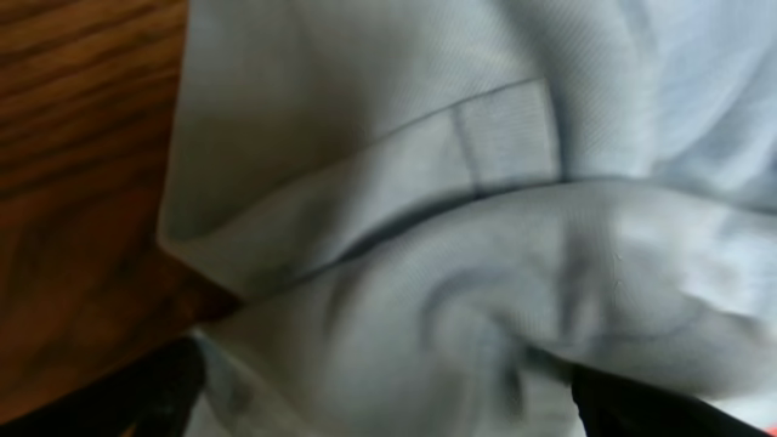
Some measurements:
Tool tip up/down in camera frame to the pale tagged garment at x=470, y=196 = up
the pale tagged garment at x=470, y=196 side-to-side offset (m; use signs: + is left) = -0.020
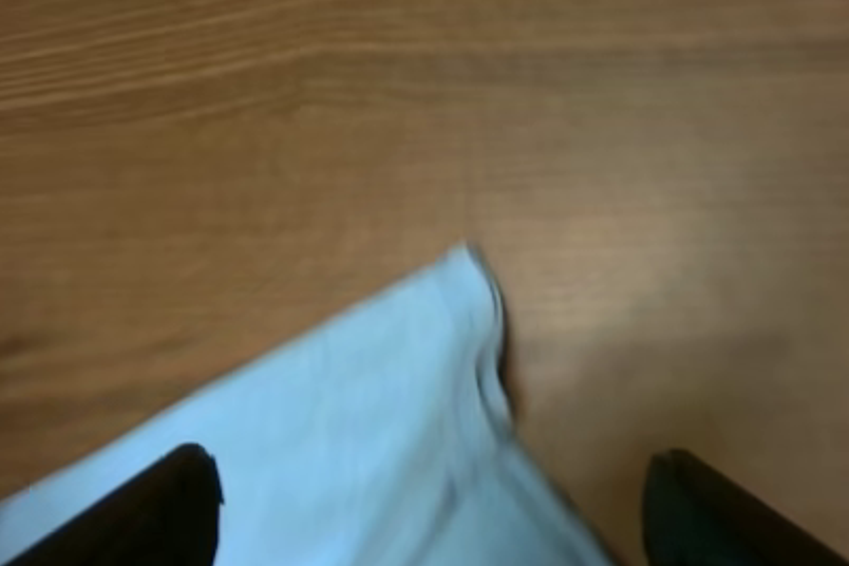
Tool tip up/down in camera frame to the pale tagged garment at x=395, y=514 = down
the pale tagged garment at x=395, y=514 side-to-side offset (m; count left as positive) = +0.011
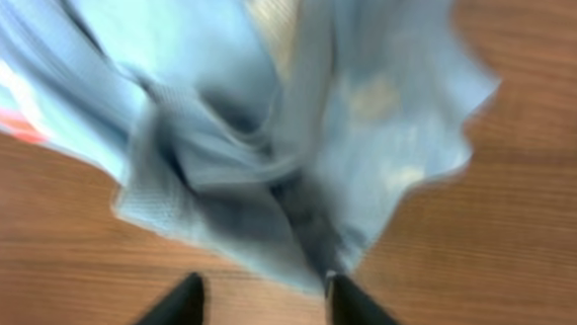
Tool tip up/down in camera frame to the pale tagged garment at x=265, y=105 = up
